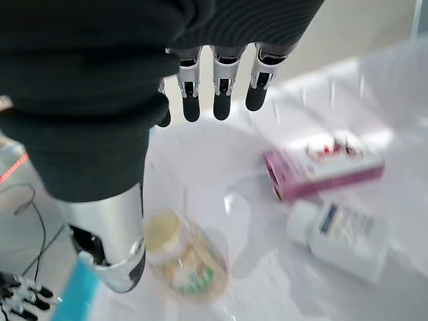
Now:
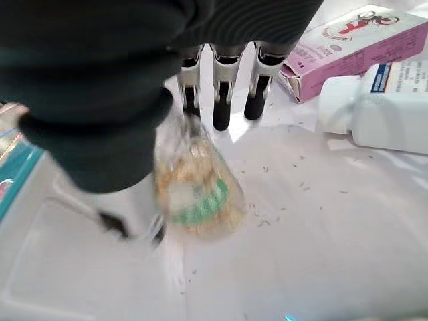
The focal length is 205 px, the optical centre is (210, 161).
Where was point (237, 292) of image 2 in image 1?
out of view
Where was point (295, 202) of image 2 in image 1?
[264, 294]
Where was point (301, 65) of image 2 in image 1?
[284, 177]
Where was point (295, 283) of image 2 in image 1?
out of view
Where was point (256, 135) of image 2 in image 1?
[246, 222]
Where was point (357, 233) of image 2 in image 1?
out of view
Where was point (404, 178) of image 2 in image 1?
[339, 293]
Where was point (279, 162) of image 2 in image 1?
[259, 253]
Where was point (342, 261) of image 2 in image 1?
out of view
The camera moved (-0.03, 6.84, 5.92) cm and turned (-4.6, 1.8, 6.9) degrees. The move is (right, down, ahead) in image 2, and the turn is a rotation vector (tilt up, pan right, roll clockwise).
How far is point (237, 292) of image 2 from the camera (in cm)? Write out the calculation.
Same point in image 1: out of view, so can't triangulate
Depth by eye ≈ 11.4 cm
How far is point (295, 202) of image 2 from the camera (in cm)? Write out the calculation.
Same point in image 1: (264, 294)
Lens distortion: small
Corrected for the turn = (264, 294) rotated by (4.6, -1.8, -6.9) degrees = (269, 264)
Parallax in y = 264 - 202 = 62 px
Pixels from centre = 264 - 161 = 103 px
Depth = (focal length · move down - pixels from centre · move ahead) / parallax = (205 · 6.84 - 103 · 5.92) / 62 = (1402.2 - 609.76) / 62 = 792.44 / 62 = 12.8 cm
